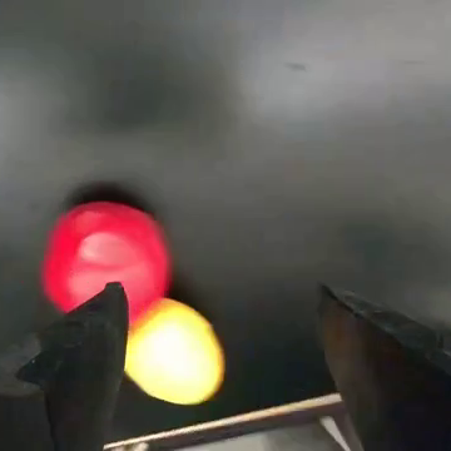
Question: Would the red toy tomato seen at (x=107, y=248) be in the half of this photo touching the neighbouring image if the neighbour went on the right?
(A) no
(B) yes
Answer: A

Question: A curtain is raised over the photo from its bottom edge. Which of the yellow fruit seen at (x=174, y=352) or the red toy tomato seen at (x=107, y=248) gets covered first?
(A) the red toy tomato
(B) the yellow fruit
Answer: B

